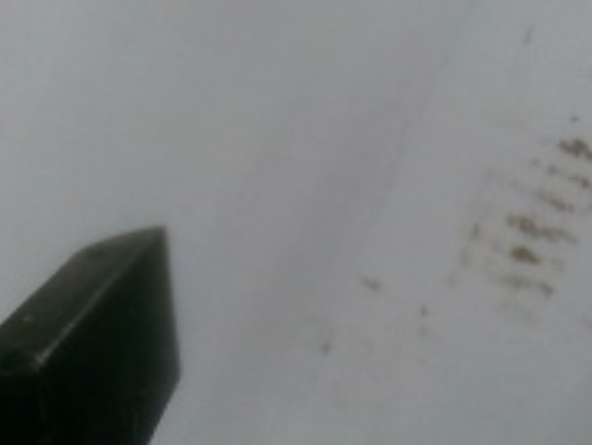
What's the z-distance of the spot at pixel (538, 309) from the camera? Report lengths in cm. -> About 27.0 cm from the camera.
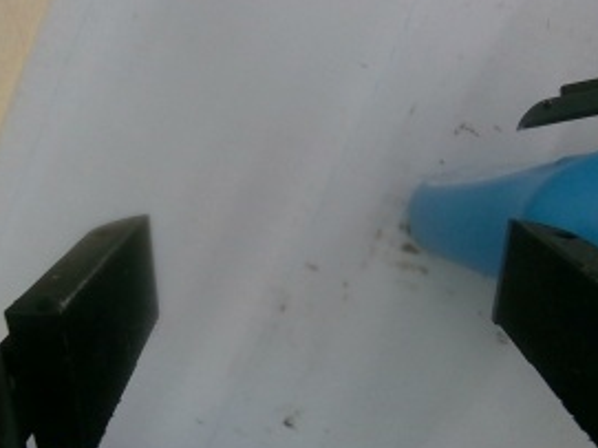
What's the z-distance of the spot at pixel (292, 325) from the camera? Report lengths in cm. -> About 30.1 cm from the camera.
